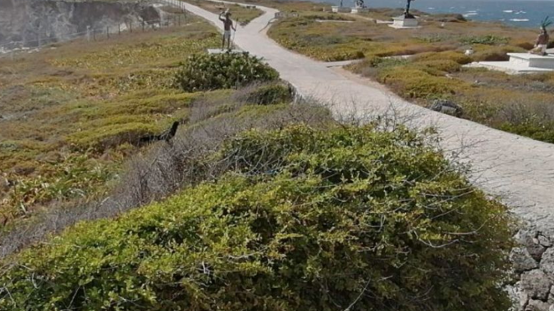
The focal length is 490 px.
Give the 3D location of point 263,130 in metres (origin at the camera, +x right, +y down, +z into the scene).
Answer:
(-0.14, -0.25, 4.84)

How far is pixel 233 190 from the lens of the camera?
11.4 feet

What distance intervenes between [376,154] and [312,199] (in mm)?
845

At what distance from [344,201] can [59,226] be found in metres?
2.62

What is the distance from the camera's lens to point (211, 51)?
17542mm

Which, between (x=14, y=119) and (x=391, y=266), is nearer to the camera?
(x=391, y=266)

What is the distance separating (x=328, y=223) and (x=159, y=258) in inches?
44.2

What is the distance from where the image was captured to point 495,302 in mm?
3672

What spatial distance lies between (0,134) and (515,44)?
23.5 metres

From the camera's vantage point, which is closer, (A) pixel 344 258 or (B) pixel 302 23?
(A) pixel 344 258

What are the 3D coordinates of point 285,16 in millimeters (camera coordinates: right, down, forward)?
(665, -11574, 41181)

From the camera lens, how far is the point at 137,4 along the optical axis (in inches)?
1928

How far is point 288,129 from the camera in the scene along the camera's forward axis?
441cm

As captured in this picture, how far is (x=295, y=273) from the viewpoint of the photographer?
9.67 feet

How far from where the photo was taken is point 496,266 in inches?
143

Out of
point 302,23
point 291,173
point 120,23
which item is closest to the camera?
point 291,173

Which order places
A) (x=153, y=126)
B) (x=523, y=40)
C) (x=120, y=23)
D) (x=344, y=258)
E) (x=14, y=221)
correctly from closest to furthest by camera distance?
(x=344, y=258) → (x=14, y=221) → (x=153, y=126) → (x=523, y=40) → (x=120, y=23)

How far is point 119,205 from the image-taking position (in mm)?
4562

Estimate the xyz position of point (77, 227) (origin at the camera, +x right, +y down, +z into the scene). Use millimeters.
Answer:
(-1371, 492, 3287)

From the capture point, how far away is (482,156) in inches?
274

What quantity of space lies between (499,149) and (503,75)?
10107 millimetres

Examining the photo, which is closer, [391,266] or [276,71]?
[391,266]

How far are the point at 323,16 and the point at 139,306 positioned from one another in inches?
1606
